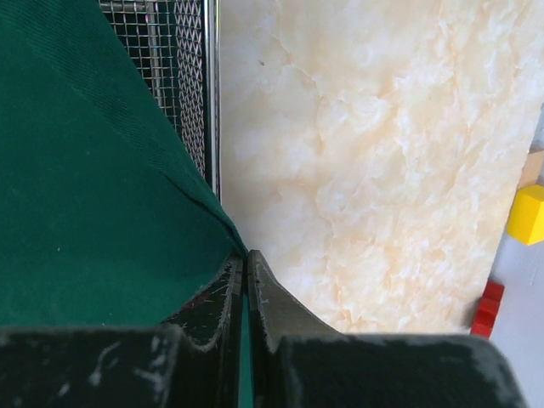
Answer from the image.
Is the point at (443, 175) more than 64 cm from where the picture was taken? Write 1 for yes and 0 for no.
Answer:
0
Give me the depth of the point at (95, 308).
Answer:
20.9 cm
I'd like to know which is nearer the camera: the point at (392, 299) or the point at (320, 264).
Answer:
the point at (320, 264)
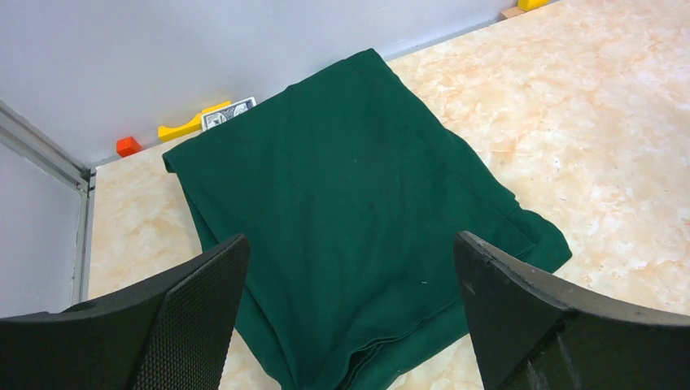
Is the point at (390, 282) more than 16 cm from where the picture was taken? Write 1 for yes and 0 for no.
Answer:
1
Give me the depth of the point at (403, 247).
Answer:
34.9 cm
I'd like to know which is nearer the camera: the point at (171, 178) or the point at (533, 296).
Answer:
the point at (533, 296)
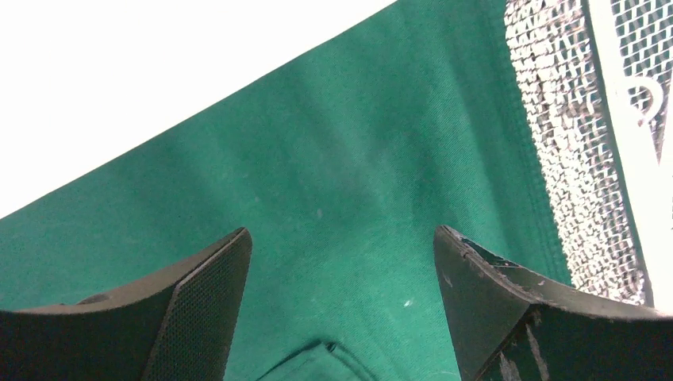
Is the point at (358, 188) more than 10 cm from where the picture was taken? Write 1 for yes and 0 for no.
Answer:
1
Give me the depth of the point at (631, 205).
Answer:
19.5 cm
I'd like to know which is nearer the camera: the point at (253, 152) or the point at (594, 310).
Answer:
the point at (594, 310)
